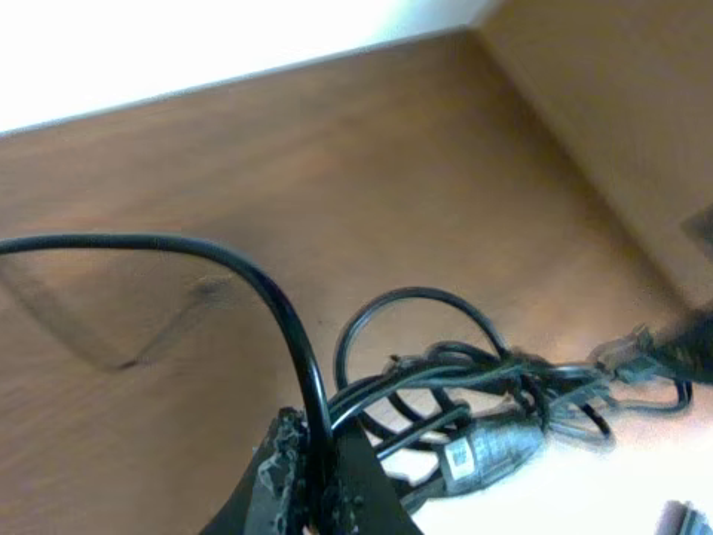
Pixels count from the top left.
Of the surface at 127,467 and the surface at 230,412, the one nearer the lens is the surface at 127,467.
In camera coordinates, the surface at 569,321 has a depth of 67.6 cm.
Seen from the camera, the surface at 204,31 lies at a depth of 46.2 cm.
Of the surface at 37,425 and the surface at 557,280, the more distant from the viewpoint is the surface at 557,280.
